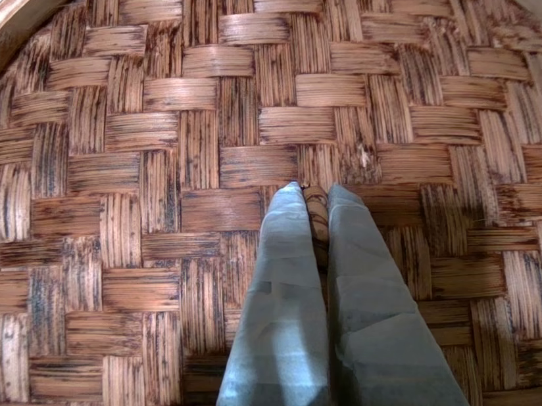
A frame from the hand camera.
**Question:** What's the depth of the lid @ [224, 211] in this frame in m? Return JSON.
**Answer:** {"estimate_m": 0.15}

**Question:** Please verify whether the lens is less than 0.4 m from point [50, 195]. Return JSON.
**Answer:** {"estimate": true}

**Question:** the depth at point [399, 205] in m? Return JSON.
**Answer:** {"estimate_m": 0.15}

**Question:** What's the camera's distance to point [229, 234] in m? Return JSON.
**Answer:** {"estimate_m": 0.15}

